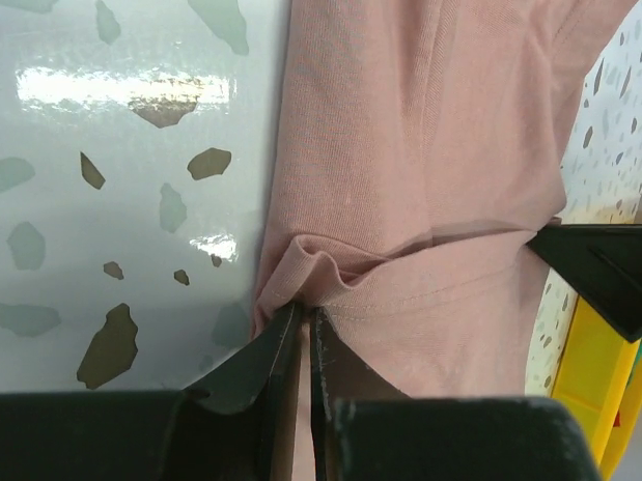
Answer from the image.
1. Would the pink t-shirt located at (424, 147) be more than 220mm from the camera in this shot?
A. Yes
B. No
B
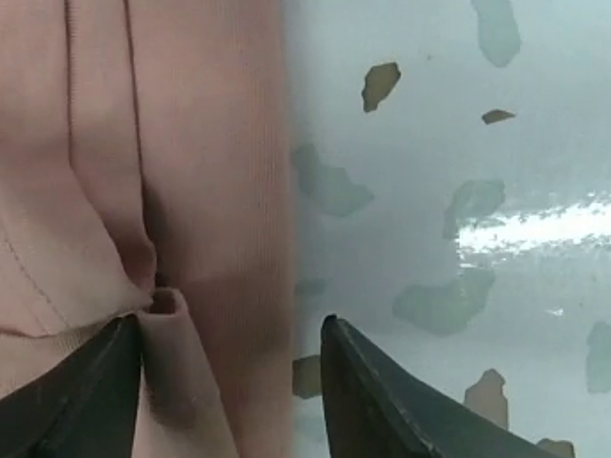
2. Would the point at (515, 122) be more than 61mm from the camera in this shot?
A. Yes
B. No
A
